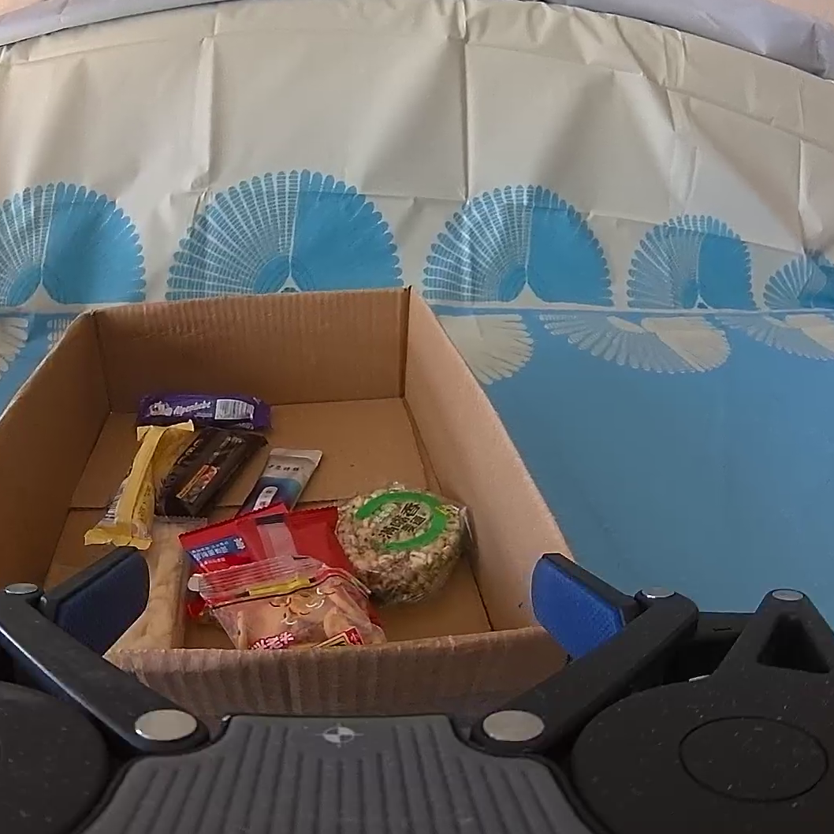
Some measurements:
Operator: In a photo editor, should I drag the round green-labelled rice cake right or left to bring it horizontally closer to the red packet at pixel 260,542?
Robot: Left.
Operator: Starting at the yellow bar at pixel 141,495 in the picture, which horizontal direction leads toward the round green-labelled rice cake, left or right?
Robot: Right.
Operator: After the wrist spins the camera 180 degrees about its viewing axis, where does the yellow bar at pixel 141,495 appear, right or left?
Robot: Right.
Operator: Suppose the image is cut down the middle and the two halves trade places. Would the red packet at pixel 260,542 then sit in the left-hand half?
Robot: No.
